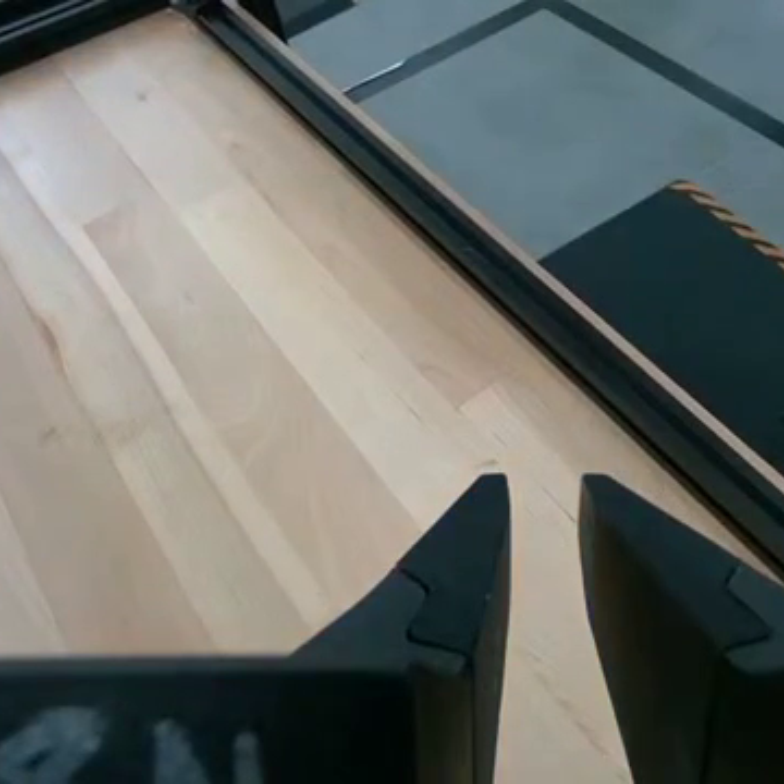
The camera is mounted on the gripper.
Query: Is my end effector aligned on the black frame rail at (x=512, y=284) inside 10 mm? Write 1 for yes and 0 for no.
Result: 0
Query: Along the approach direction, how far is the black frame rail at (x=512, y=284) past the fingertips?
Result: 0.258 m
